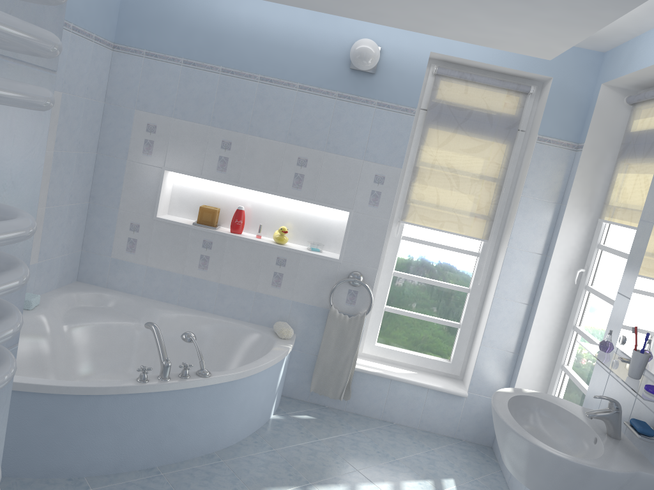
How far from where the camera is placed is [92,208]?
3.79 metres

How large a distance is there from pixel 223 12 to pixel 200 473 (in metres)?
2.69

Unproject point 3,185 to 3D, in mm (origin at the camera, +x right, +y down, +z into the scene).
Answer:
(-345, -63, 604)

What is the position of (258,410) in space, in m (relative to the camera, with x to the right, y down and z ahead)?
(-0.40, 0.96, 3.27)

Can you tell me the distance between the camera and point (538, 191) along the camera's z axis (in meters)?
3.53

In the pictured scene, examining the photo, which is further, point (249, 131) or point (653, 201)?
point (249, 131)

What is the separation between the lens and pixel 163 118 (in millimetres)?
3672

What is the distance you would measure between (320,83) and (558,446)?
244 cm

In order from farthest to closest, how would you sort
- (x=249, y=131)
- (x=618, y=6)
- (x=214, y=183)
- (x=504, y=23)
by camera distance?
1. (x=214, y=183)
2. (x=249, y=131)
3. (x=504, y=23)
4. (x=618, y=6)

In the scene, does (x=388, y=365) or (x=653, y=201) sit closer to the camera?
(x=653, y=201)

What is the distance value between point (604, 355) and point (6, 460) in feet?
8.37

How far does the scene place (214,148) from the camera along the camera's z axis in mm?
3669

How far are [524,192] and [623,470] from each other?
1994 mm

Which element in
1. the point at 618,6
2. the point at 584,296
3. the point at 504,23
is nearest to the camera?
the point at 618,6

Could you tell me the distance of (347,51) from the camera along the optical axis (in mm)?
3518

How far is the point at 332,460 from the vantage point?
3.18 metres

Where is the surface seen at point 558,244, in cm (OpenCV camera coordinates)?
(142, 0, 347)

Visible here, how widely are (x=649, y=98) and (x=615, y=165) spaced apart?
428mm

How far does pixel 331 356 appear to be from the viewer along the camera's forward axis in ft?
12.2

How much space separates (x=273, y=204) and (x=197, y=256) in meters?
0.62

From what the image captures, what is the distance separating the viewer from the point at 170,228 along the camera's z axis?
3.77m

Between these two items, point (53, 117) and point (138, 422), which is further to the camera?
point (53, 117)

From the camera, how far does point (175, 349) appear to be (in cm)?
363
